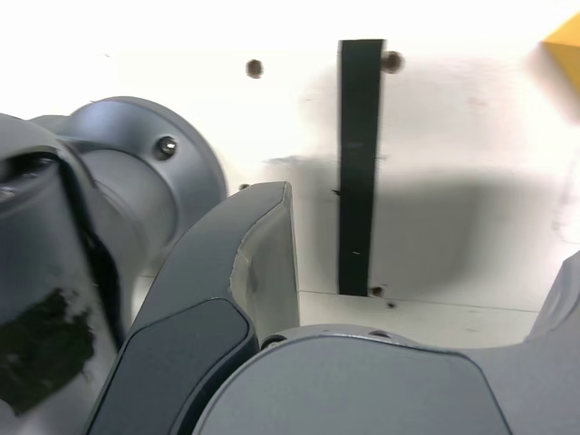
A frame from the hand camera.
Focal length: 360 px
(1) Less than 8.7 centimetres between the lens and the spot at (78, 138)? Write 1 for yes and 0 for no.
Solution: 0
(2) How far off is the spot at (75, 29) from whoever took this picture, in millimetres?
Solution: 176 millimetres
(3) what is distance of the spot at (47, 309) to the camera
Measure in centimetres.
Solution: 11 centimetres
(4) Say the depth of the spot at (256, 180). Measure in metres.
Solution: 0.20 metres
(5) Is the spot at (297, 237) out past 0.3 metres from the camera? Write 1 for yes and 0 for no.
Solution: 0
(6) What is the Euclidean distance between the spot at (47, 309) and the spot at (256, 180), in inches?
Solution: 5 inches
